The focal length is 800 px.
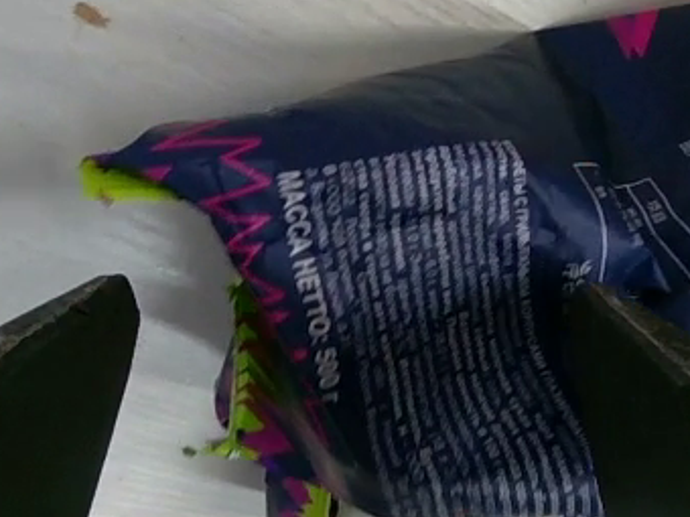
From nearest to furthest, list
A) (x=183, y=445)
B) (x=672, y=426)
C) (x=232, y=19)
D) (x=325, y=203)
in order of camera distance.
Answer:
(x=672, y=426) < (x=325, y=203) < (x=232, y=19) < (x=183, y=445)

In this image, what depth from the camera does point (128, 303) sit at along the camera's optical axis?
15.3 centimetres

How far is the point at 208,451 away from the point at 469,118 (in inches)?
4.66

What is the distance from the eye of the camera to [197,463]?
21.6 cm

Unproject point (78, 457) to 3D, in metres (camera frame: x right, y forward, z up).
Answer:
(-0.042, 0.129, -0.031)

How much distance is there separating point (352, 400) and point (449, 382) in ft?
0.058

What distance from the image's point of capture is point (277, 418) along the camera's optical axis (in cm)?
16.6

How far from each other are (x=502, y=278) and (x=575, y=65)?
0.229 feet

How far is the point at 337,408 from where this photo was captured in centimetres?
13.8

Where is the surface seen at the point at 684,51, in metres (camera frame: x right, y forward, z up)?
(0.080, 0.181, 0.049)

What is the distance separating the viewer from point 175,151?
12.0cm

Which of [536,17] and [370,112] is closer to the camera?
[370,112]

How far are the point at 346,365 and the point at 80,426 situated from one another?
0.143ft

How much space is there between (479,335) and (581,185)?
3.4cm

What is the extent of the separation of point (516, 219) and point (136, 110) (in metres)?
0.084

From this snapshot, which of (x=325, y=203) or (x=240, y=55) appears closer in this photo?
(x=325, y=203)

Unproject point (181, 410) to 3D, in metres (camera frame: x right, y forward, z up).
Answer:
(-0.041, 0.207, -0.038)

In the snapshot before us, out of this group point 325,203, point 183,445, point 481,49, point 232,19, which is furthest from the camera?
point 183,445

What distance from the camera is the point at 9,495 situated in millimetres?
107

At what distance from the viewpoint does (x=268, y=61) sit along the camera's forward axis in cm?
17.3

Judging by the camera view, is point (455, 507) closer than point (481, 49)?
Yes

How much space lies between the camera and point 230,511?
227mm

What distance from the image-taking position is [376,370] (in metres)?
0.138
